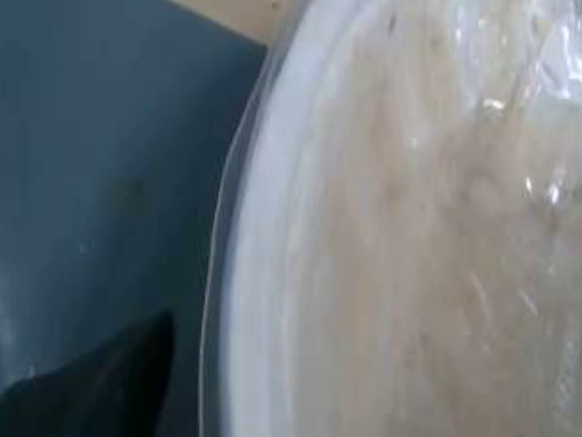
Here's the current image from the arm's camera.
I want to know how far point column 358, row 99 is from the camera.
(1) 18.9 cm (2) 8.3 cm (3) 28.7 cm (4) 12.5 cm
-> (4)
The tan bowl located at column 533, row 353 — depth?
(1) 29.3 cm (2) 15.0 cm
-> (2)
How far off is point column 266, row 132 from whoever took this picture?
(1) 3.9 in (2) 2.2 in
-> (1)
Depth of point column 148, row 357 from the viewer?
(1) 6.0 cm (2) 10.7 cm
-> (2)
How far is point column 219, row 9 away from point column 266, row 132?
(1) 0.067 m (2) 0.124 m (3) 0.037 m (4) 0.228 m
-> (2)
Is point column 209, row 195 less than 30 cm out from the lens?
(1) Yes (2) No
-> (1)
